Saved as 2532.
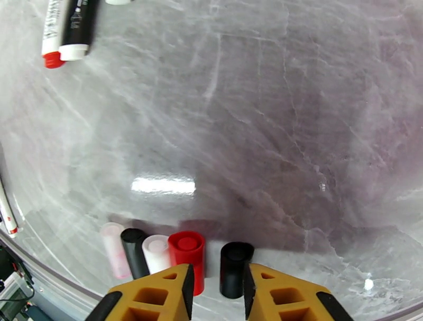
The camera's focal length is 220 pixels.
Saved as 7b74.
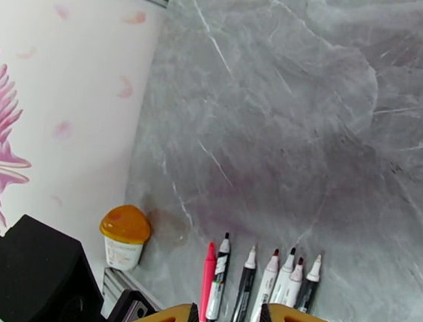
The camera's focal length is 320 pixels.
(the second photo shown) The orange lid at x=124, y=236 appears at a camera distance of 54.1cm.
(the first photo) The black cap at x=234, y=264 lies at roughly 9.3cm from the camera.
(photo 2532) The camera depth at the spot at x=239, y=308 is 12.7cm.
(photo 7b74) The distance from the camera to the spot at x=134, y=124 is 78.8cm.
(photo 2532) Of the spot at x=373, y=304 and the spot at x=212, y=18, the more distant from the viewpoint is the spot at x=373, y=304.
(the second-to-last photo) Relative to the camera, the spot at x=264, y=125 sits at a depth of 8.4cm.
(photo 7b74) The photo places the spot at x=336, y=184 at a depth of 30.4cm.
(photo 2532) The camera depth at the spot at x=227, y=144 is 8.9cm.
